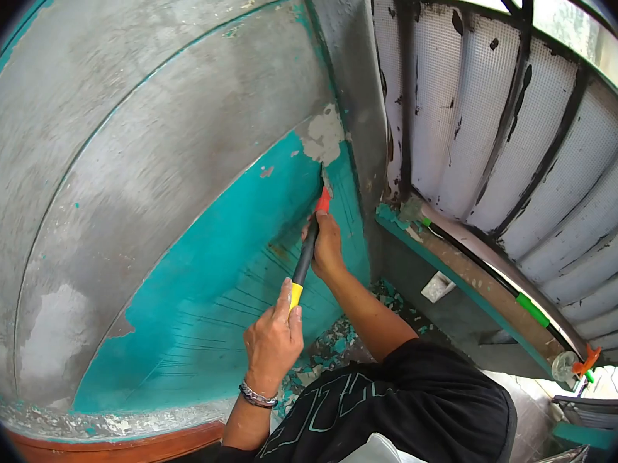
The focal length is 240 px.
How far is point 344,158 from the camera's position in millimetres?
505

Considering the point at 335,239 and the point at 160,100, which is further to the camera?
the point at 335,239

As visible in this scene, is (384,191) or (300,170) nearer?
(300,170)

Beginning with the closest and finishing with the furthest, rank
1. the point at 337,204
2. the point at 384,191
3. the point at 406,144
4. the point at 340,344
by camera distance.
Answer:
the point at 406,144 < the point at 337,204 < the point at 384,191 < the point at 340,344

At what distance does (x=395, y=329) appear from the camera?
1.236ft

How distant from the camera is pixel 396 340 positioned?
0.375 metres

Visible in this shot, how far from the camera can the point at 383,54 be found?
31.3cm

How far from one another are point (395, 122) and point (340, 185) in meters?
0.199

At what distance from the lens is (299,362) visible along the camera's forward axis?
136.9 cm

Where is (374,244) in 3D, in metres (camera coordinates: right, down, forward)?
(0.270, 0.055, 0.954)

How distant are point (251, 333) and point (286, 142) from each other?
30.5 cm

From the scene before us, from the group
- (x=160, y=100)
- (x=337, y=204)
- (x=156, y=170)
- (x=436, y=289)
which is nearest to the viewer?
(x=160, y=100)

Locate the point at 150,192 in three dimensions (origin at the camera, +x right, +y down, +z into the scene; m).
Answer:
(-0.205, -0.051, 0.255)

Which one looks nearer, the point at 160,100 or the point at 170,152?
the point at 160,100

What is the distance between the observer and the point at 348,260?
2.882 feet

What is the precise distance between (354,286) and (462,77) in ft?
1.280

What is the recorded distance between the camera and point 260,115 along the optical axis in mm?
305

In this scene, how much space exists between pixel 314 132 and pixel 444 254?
0.479 meters

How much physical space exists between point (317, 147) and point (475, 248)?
478 mm

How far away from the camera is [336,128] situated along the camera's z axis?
1.401 feet

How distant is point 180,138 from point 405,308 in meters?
1.479

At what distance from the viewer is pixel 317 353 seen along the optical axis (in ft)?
4.503

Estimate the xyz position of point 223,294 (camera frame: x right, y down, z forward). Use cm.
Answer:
(-19.1, 14.1, 49.4)
